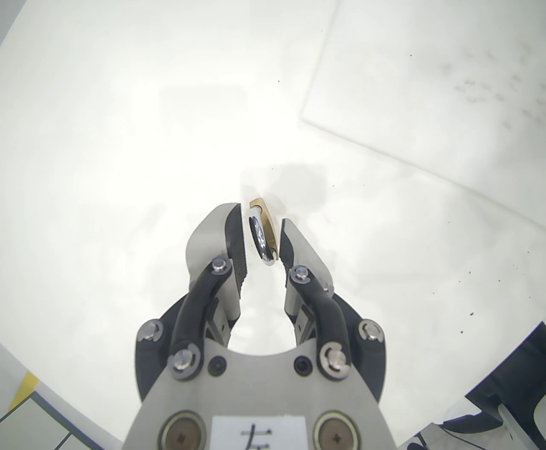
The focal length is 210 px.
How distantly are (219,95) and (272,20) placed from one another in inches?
2.63

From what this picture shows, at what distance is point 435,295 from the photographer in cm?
18.0

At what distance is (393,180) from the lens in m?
0.16

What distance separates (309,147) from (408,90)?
3.38 inches

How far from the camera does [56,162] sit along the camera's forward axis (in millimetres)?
168

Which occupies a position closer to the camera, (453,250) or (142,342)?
(142,342)

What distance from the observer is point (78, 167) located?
16.8 cm

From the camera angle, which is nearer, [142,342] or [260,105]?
[142,342]

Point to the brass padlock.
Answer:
(262, 229)

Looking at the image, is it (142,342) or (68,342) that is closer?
(142,342)

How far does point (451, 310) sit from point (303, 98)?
0.23 meters

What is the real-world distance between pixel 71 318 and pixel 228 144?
0.777 ft

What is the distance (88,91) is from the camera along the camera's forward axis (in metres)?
0.16

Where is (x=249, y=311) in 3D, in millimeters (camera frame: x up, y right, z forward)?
(-79, -15, 188)

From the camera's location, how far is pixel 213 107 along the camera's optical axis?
0.16 meters

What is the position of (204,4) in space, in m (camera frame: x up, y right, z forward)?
(0.167, -0.047, 0.141)

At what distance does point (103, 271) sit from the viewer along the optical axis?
18.5cm

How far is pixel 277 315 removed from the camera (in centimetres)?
18.8
